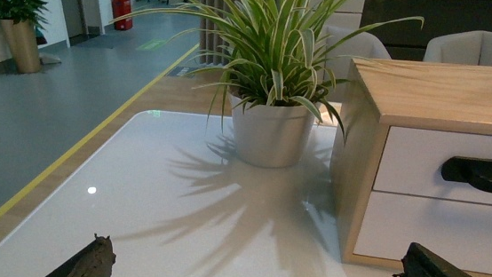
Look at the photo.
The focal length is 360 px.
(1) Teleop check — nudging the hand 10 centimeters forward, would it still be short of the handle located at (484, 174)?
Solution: yep
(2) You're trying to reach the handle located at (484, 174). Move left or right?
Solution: right
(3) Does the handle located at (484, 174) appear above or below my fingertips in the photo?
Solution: above
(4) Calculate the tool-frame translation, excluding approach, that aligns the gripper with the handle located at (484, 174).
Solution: 24.9 centimeters to the right, 10.1 centimeters down
